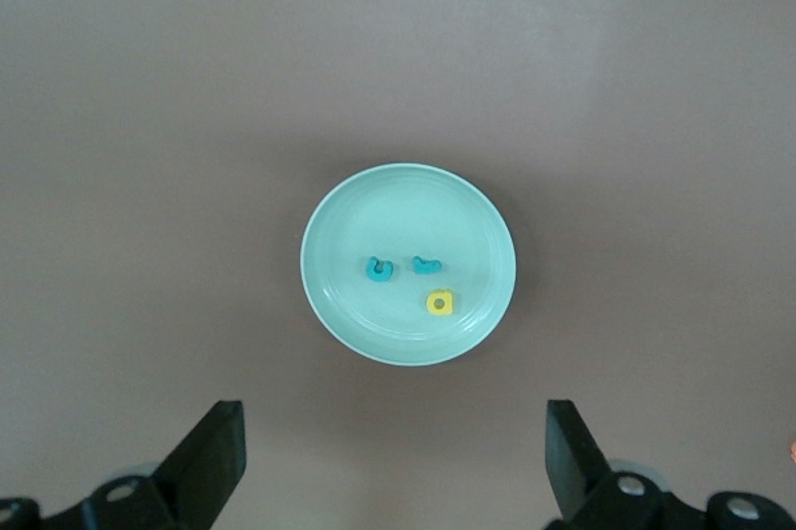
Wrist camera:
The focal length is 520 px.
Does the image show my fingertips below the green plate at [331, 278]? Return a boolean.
True
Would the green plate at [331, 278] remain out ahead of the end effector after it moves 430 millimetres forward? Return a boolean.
False
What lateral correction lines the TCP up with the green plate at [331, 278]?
84 millimetres left
